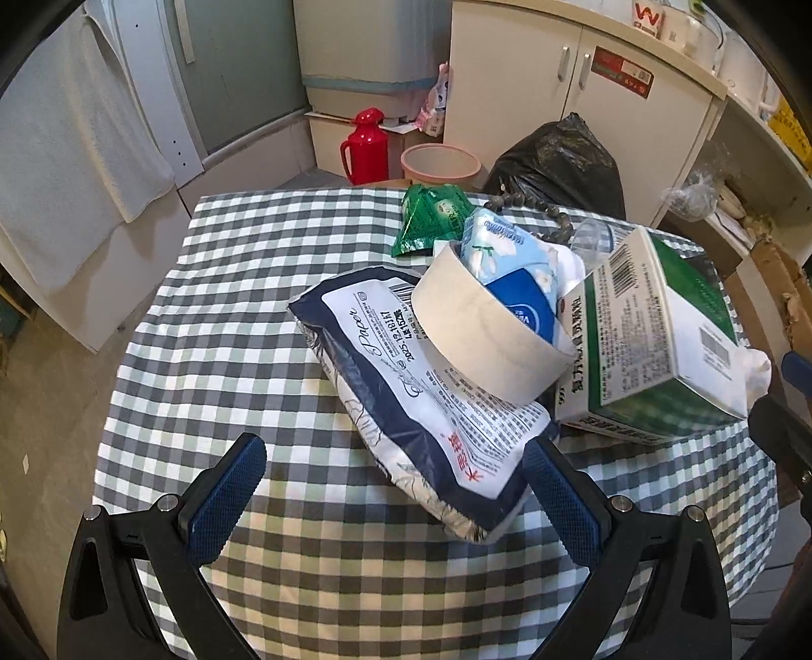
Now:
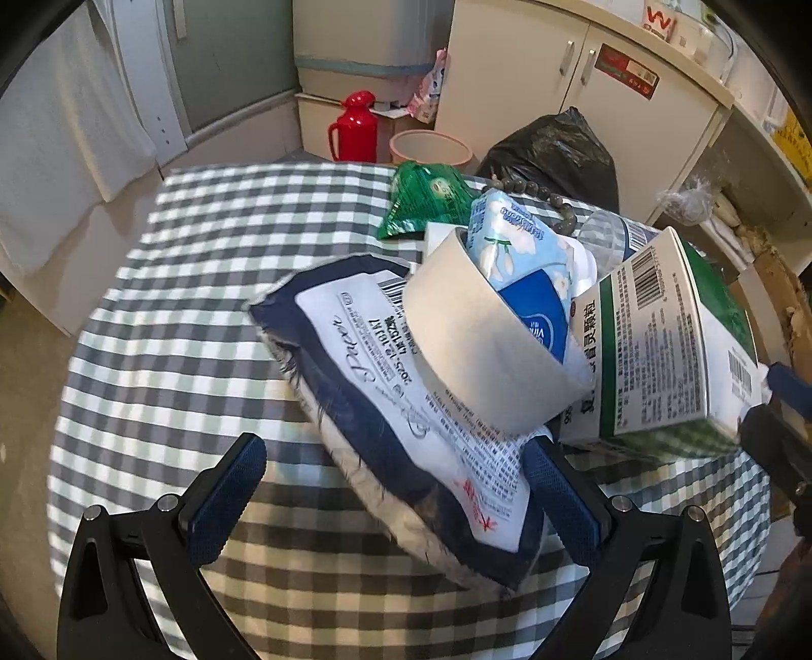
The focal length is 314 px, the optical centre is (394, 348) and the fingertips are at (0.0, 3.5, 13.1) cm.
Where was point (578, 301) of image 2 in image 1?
[566, 298]
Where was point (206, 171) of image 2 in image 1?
[233, 198]
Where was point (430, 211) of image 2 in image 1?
[436, 230]
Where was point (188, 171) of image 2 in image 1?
[217, 198]
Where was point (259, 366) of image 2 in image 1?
[295, 368]
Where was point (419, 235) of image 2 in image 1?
[428, 251]
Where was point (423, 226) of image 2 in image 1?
[430, 244]
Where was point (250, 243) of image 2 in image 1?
[281, 264]
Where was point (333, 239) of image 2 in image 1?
[354, 258]
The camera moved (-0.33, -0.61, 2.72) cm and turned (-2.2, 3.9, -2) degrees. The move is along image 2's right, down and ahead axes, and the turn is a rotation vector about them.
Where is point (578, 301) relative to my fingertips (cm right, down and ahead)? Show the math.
Match in image 1: (566, 298)
Lens distortion: large, but it has little effect on this depth
With the camera's turn undone = (566, 298) rotated by (2.2, -3.9, 2) degrees = (542, 293)
Parallax in x = 542 − 578 = -36 px
Pixels from centre = 542 − 394 = 148 px
Depth = (focal length × move right − pixels from centre × move ahead) ÷ parallax = (314 × (-0.33) − 148 × 2.72) ÷ (-36) = (-103.62 − 402.56) ÷ (-36) = -506.18 ÷ (-36) = 14.1 cm
Right of the camera ≈ 9.5 cm
Down from the camera ≈ -2.4 cm
From the fingertips = (right, down, depth) − fingertips = (9.5, -2.4, 14.1) − (0.0, 3.5, 13.1) = (9.5, -5.9, 1.0) cm
Between the fingers? no
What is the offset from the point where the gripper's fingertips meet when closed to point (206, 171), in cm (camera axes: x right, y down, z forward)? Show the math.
Match in image 1: (233, 198)
Lens distortion: too large to triangulate
Depth ≈ 19.1 cm
Right of the camera ≈ -15.3 cm
Down from the camera ≈ -14.5 cm
From the fingertips = (right, down, depth) − fingertips = (-15.3, -14.5, 19.1) − (0.0, 3.5, 13.1) = (-15.3, -18.0, 6.0) cm
Between the fingers? no
